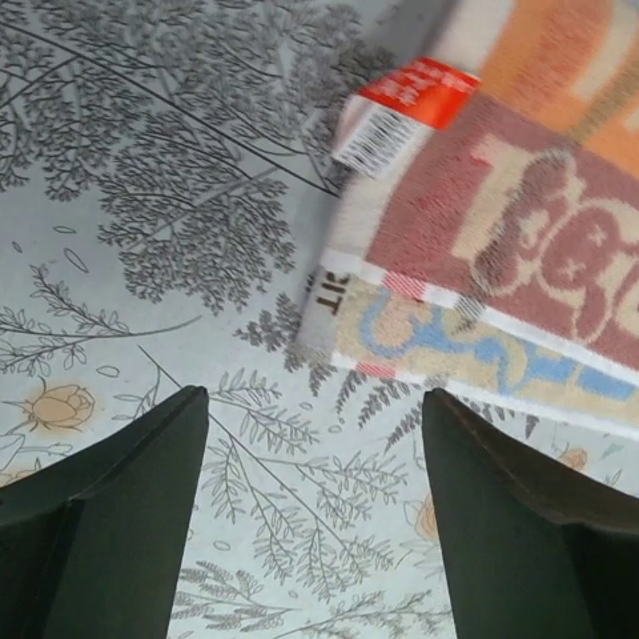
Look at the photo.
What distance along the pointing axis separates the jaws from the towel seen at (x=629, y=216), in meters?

Close to 0.083 meters.

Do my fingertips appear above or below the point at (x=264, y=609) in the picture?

In the picture, the fingertips are above the point at (x=264, y=609).

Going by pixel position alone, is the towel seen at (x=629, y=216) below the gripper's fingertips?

No.

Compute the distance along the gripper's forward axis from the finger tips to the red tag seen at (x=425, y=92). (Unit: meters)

Around 0.064 meters to go.

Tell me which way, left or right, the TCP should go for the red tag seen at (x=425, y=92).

Going by the photo, right.

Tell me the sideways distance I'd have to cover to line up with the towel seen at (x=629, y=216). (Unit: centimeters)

Something like 11.3 centimeters right.

